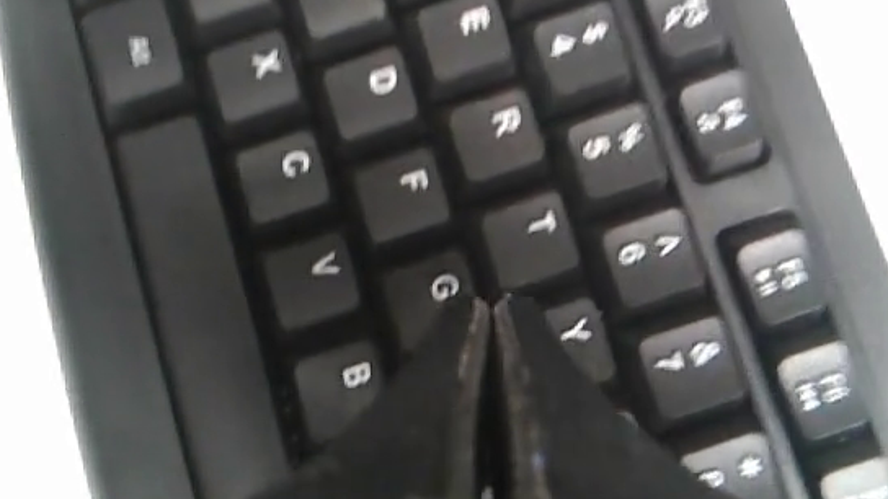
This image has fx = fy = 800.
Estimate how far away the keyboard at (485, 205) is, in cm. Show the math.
True span ≈ 14.9 cm
Edge pixels: (31, 205), (861, 205)
Span in the image = 861 - 31 = 830 px
Distance = focal length * true span / span in the image = 800 * 14.9 / 830 = 14.4 cm
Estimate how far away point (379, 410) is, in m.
0.083
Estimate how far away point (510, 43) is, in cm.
14.6
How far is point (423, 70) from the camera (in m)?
0.145
